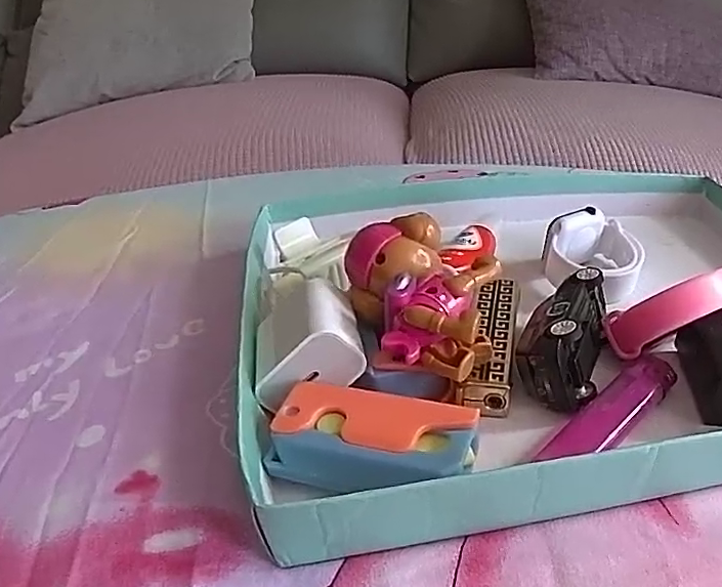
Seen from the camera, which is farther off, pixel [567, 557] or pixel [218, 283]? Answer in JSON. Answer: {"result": "pixel [218, 283]"}
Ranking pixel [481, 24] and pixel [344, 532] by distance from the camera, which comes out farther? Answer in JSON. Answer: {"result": "pixel [481, 24]"}
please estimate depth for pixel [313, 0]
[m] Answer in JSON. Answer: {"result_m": 1.017}
